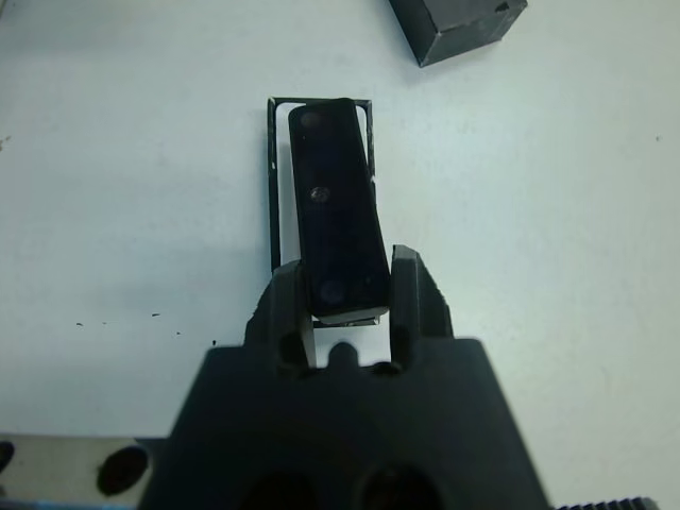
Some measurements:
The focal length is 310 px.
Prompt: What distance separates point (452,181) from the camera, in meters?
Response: 0.184 m

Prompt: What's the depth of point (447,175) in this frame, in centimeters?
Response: 18.4 cm

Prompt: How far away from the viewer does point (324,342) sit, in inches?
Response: 6.6 in

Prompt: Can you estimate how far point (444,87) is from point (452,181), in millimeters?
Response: 56 mm

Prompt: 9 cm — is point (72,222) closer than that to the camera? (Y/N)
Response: N

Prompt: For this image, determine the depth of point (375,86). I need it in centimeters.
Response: 18.0 cm

